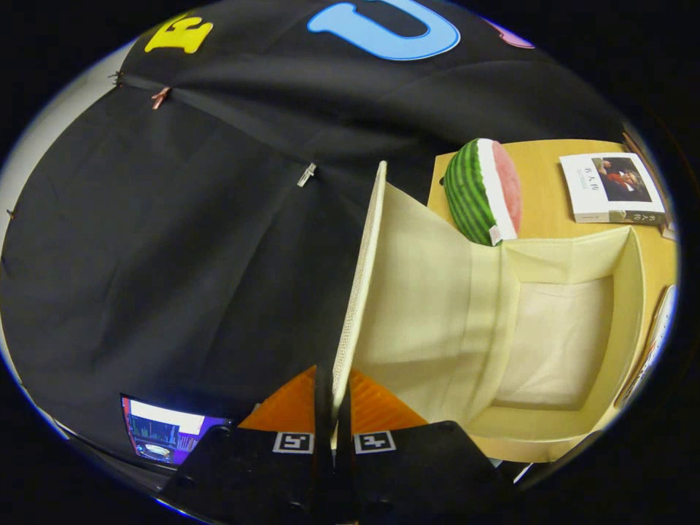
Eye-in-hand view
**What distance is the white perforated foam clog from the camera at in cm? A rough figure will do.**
not in this picture

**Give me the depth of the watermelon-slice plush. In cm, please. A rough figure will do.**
about 38 centimeters

